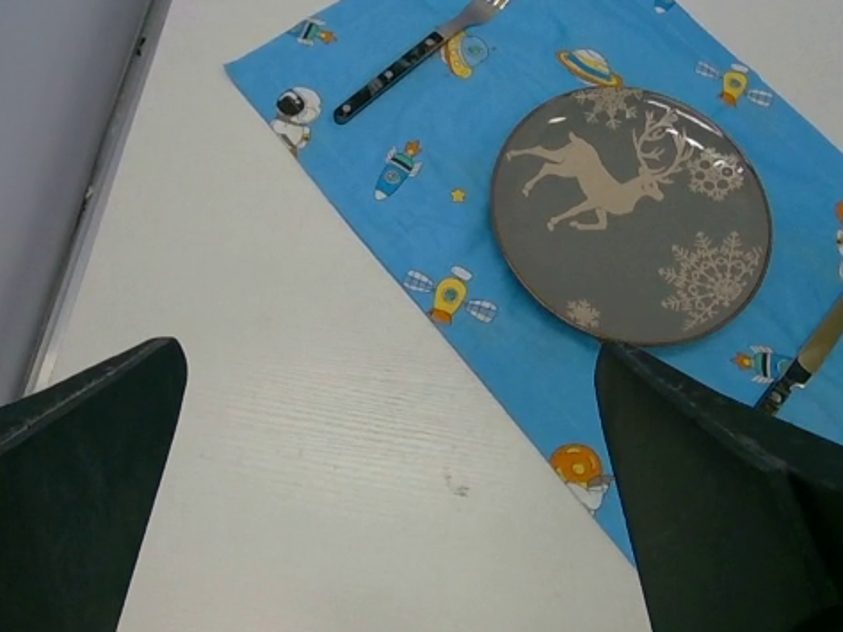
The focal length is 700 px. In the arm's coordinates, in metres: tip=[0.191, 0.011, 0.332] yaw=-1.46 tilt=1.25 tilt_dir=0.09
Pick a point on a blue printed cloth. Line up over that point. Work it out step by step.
Blue printed cloth: at (406, 171)
Spot straight below the gripper: (378, 479)
Gap right in the image: about 0.016 m
Gap up in the image: about 0.227 m
Image right, in the arm's axes = (cos(yaw), sin(yaw)) = (cos(-1.46), sin(-1.46)) = (0.111, -0.994)
Image up, in the arm's axes = (-sin(yaw), cos(yaw)) = (0.994, 0.111)
Move = gap right * image right + gap up * image up = 0.016 * (0.111, -0.994) + 0.227 * (0.994, 0.111) = (0.227, 0.009) m
Goal = tip + move = (0.191, 0.011) + (0.227, 0.009) = (0.418, 0.020) m
Length of the move = sqrt(0.227^2 + 0.009^2) = 0.227 m
Lined up already (within 0.02 m)? 0.227 >= 0.02, so no
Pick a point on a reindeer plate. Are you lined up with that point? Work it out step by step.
Reindeer plate: at (630, 214)
Spot straight below the gripper: (378, 479)
Gap right in the image: about 0.186 m
Gap up in the image: about 0.194 m
Image right, in the arm's axes = (cos(yaw), sin(yaw)) = (cos(-1.46), sin(-1.46)) = (0.111, -0.994)
Image up, in the arm's axes = (-sin(yaw), cos(yaw)) = (0.994, 0.111)
Move = gap right * image right + gap up * image up = 0.186 * (0.111, -0.994) + 0.194 * (0.994, 0.111) = (0.213, -0.163) m
Goal = tip + move = (0.191, 0.011) + (0.213, -0.163) = (0.404, -0.152) m
Length of the move = sqrt(0.213^2 + (-0.163)^2) = 0.268 m
Lined up (within 0.02 m)? 0.268 >= 0.02, so no
